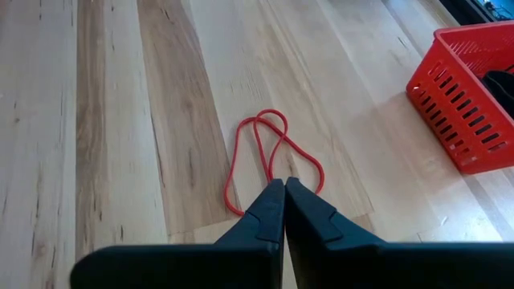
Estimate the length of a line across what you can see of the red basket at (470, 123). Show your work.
True size ≈ 11.0 cm
Edges: (460, 27), (460, 169)
Apparent size = 169 - 27 = 142 px
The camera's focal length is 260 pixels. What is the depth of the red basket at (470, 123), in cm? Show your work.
Depth = focal length · true size / apparent size = 260 · 11.0 / 142 = 20.1 cm
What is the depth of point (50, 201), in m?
0.138
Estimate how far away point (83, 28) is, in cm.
19.7
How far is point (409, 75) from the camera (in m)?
0.250
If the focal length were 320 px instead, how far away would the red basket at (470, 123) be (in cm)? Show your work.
Depth = focal length · true size / apparent size = 320 · 11.0 / 142 = 24.8 cm
